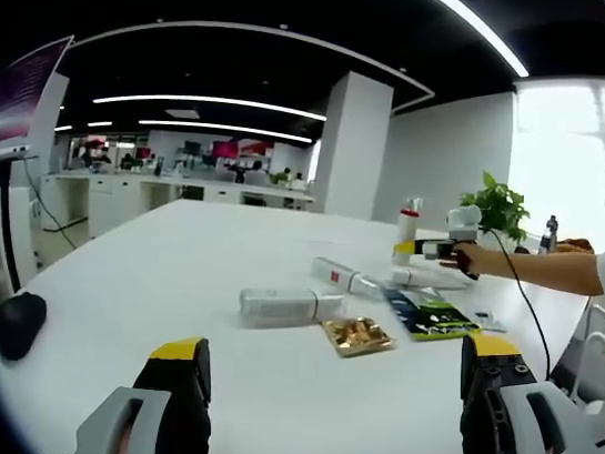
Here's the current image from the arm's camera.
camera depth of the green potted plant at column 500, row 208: 73.9 cm
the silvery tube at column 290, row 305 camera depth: 23.8 cm
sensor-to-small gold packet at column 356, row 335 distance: 22.4 cm
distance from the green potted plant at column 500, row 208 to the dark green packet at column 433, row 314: 83.2 cm
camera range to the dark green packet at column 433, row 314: 27.4 cm
